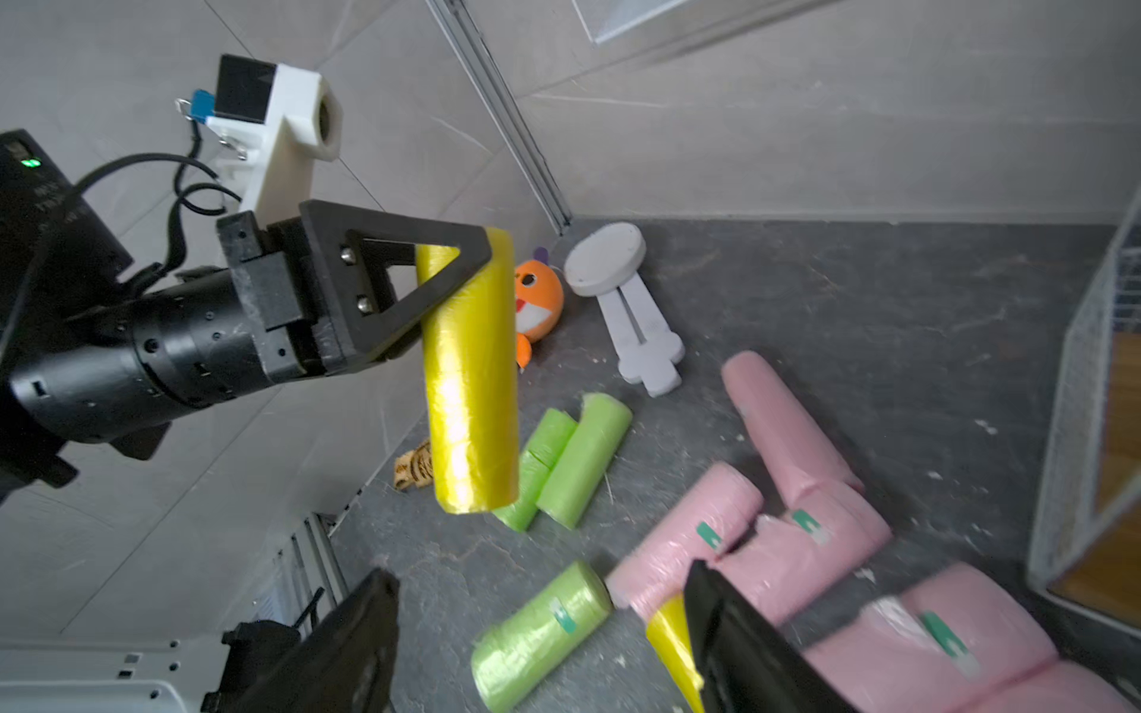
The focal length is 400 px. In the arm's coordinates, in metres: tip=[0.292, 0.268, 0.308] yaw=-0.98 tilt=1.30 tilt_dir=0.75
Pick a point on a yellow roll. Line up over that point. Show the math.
Yellow roll: pixel (473, 382)
Spot straight below the gripper: below the image
Error right in the image ~ -0.052 m
Error up in the image ~ 0.096 m
Image right, in the arm's axes = (cos(yaw), sin(yaw)) = (cos(-0.98), sin(-0.98)) = (0.557, -0.830)
Image up, in the arm's axes = (-sin(yaw), cos(yaw)) = (0.830, 0.557)
Move = error right * image right + error up * image up = -0.052 * (0.557, -0.830) + 0.096 * (0.830, 0.557) = (0.051, 0.097) m
Target = tip + move = (0.292, 0.268) + (0.051, 0.097) = (0.343, 0.365) m
Distance to move = sqrt(0.051**2 + 0.097**2) = 0.110 m
Lined up before the move (within 0.02 m)? 0.110 >= 0.02, so no
